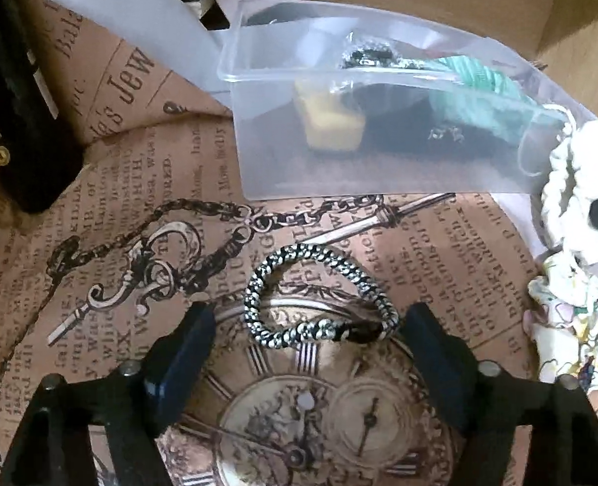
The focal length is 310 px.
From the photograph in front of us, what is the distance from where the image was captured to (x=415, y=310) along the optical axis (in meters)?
0.101

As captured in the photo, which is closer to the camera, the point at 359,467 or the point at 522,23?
the point at 359,467

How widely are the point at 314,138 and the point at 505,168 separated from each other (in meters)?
0.125

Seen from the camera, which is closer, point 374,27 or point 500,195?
point 500,195

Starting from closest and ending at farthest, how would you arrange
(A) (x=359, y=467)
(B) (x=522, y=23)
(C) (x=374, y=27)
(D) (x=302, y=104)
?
(A) (x=359, y=467), (D) (x=302, y=104), (C) (x=374, y=27), (B) (x=522, y=23)

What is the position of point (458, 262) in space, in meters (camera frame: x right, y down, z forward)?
(0.083, 0.011, 0.143)

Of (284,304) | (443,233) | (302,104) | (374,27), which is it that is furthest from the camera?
(374,27)

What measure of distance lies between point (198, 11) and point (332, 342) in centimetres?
25.3

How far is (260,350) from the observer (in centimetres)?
11.3

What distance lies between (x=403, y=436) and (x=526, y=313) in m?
0.087

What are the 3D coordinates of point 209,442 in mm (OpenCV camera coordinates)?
(-32, 71, 88)

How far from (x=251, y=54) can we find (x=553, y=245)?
0.882ft

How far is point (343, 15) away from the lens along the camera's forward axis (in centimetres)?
21.3

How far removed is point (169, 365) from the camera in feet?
0.249

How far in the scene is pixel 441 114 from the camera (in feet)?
0.381

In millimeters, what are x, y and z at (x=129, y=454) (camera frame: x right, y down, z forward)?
(-37, 46, 47)

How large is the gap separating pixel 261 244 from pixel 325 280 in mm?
35

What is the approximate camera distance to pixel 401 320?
121 mm

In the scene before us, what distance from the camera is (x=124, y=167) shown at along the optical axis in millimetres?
170

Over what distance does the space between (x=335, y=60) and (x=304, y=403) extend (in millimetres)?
278

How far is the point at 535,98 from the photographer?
18.2cm

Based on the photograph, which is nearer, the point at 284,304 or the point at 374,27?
the point at 284,304

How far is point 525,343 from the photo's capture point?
0.111 metres
